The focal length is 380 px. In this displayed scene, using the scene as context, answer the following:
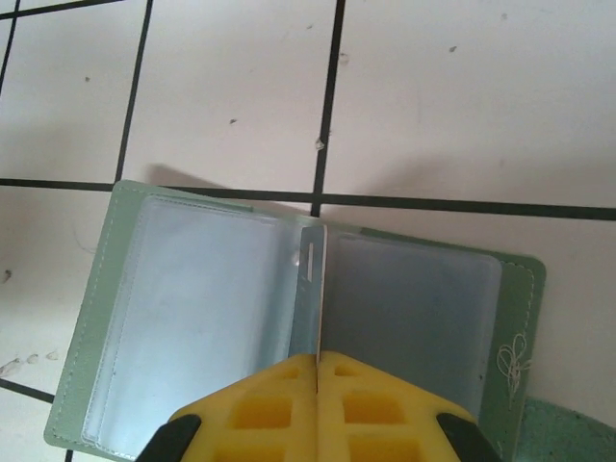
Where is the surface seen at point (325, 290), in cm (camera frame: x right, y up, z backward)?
(0.6, -1.9, -13.4)

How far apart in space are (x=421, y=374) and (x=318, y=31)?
0.445 ft

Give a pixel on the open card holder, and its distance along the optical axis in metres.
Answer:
(192,318), 0.148 metres

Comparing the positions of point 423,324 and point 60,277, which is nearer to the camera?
point 423,324

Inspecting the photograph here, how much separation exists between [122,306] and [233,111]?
9.5 centimetres

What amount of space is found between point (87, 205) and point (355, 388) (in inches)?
6.50

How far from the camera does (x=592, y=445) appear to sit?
0.349 feet

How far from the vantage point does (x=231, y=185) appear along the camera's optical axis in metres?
0.157

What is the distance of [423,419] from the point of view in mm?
61

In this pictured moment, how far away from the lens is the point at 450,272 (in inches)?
4.81

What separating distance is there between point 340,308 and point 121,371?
95 millimetres

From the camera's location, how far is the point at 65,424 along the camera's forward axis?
157 millimetres

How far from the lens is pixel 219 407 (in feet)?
0.217

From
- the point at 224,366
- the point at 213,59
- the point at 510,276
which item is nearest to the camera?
the point at 510,276

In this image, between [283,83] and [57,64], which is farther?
[57,64]

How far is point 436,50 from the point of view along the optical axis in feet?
0.449

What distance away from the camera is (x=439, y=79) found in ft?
0.443

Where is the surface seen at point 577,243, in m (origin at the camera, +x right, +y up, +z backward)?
(0.082, -0.003, -0.114)
